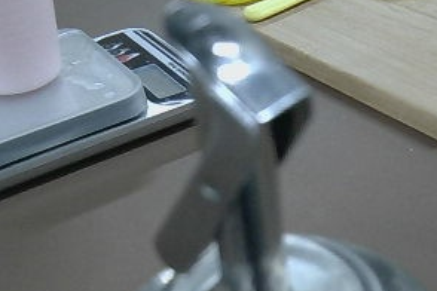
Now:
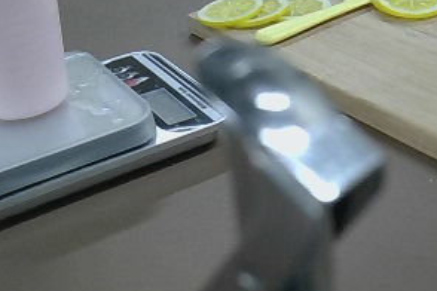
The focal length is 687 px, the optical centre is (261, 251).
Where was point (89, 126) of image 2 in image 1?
[83, 101]
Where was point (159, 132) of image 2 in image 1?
[150, 106]
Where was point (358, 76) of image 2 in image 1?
[343, 50]
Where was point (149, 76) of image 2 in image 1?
[140, 52]
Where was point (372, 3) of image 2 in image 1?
out of view
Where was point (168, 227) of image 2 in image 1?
[159, 196]
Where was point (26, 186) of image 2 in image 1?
[22, 158]
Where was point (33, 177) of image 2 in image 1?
[29, 149]
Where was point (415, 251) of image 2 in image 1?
[394, 216]
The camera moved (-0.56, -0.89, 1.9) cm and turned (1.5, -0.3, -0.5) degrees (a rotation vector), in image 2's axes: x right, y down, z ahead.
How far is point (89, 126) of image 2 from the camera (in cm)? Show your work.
Match in image 1: (83, 101)
Lens distortion: small
Without the rotation = (83, 101) rotated by (-1.5, 0.3, 0.5) degrees = (89, 118)
Shift in y = 118 - 126 = -8 px, too small to triangulate
Depth: about 42.2 cm
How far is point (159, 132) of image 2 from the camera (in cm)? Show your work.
Match in image 1: (150, 106)
Lens distortion: small
Without the rotation = (150, 106) rotated by (-1.5, 0.3, 0.5) degrees = (155, 124)
Shift in y = 124 - 132 = -8 px, too small to triangulate
Depth: about 44.1 cm
